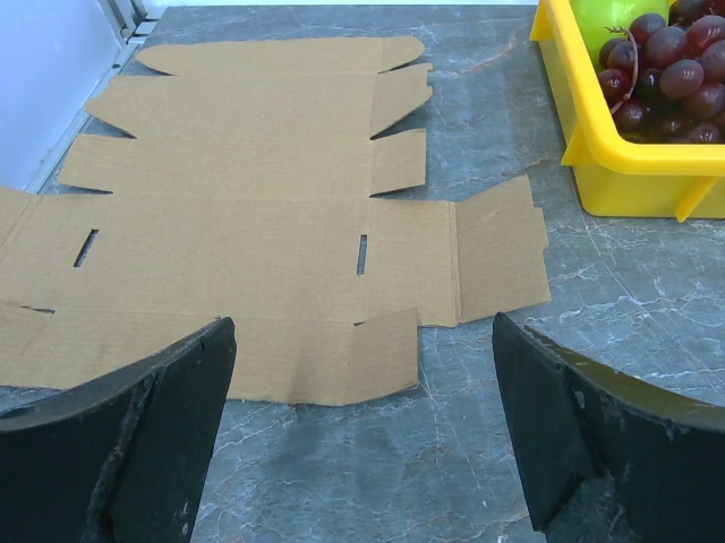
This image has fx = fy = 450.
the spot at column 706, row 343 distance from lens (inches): 8.9
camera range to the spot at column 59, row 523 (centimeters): 6.7
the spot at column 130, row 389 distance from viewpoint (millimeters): 87
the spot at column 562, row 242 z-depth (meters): 0.265
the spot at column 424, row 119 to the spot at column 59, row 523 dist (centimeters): 32.1
